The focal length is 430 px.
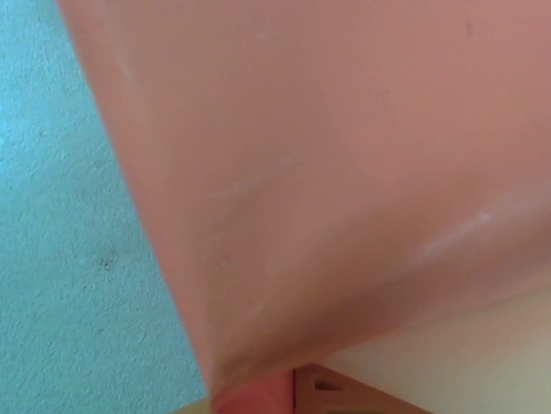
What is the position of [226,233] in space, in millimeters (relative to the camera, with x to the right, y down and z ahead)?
(-11, 6, 103)

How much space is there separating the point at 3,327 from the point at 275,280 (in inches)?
2.82

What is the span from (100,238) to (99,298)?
0.051ft

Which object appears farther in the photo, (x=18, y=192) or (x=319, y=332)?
(x=18, y=192)

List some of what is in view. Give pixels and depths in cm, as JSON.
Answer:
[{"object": "paper", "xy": [384, 153], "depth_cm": 10.7}]

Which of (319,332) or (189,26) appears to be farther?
(189,26)

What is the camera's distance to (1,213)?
0.387 ft

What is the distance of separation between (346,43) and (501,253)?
0.066m

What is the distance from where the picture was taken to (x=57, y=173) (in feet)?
0.393

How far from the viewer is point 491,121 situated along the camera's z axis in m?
0.108

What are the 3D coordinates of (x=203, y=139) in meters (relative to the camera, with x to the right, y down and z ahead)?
(-0.018, -0.017, 0.112)

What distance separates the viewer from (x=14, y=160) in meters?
0.122

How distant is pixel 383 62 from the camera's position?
11.4 centimetres

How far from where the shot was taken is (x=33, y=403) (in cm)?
10.5

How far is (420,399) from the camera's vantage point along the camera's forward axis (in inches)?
3.86

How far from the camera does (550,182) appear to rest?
4.05 inches
